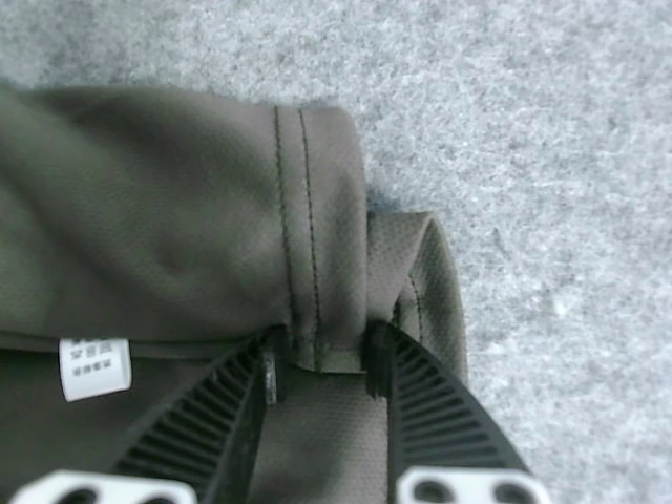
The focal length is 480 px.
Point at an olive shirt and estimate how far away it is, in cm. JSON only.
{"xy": [158, 242], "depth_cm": 11.3}
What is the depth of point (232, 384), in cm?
10.2
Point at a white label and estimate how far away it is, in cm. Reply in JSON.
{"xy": [95, 368], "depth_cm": 11.5}
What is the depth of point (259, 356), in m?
0.111
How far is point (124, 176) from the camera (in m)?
0.115
